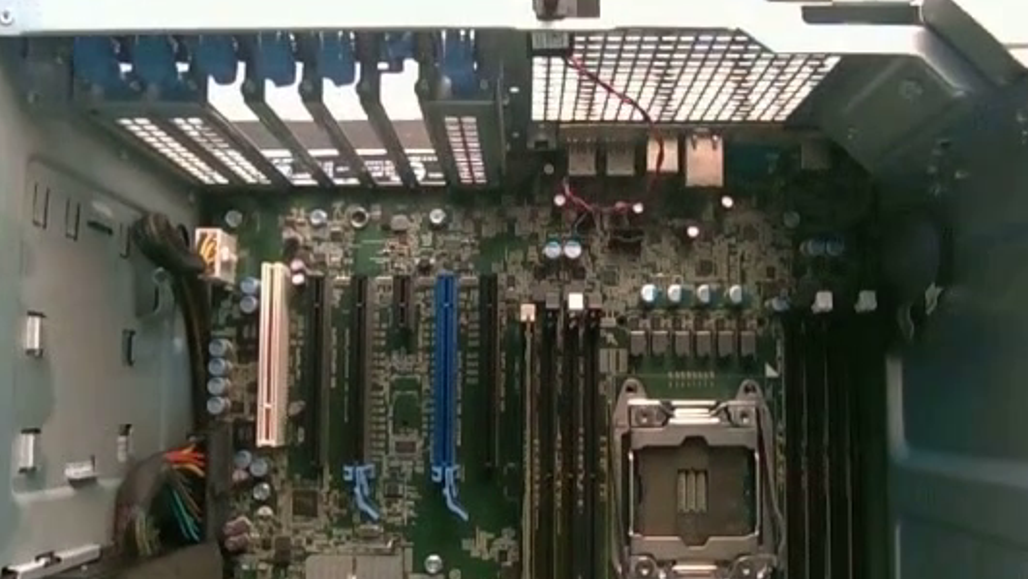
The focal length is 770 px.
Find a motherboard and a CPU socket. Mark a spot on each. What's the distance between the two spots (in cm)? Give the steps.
Motherboard: at (566, 403), depth ≈ 36.0 cm
CPU socket: at (697, 521), depth ≈ 35.4 cm
Difference across the image ≈ 8.2 cm
Depth difference = 36.0 - 35.4 = 0.6 cm
Total distance = √(difference across the image² + depth difference²) = √(8.2² + 0.6²) = 8.2 cm
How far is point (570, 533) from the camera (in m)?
0.35
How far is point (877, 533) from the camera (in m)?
0.35
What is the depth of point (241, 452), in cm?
35.7
